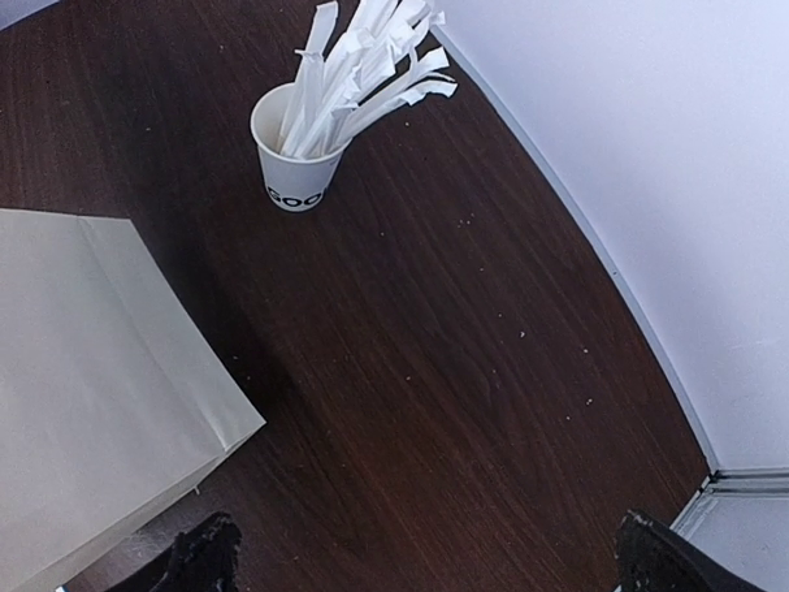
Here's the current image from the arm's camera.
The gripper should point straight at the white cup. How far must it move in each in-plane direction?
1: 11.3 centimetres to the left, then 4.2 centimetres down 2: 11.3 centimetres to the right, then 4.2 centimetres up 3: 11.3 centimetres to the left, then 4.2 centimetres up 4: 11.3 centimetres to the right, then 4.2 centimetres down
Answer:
3: 11.3 centimetres to the left, then 4.2 centimetres up
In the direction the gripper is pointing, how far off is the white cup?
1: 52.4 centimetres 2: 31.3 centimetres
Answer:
2: 31.3 centimetres
